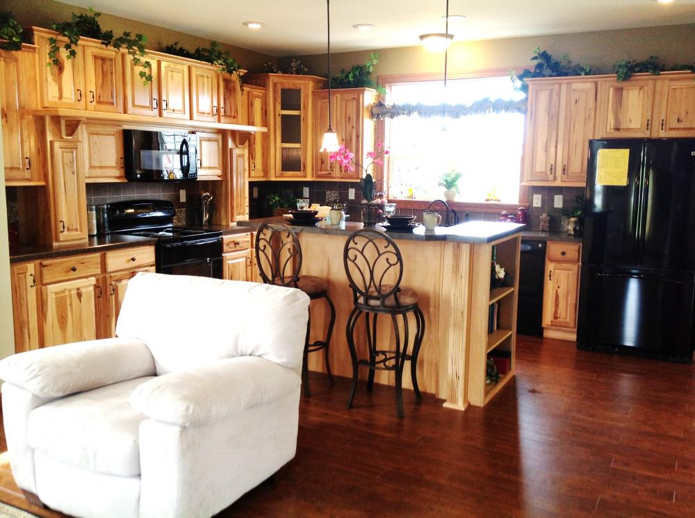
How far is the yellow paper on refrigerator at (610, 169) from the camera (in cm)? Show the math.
Endpoints: (612, 148), (612, 186)
Real span ≈ 29.2 cm
Span in the image = 186 − 148 = 38 px
Focal length ≈ 640 px
Distance = focal length × real span ÷ span in the image = 640 × 29.2 ÷ 38 = 491.8 cm
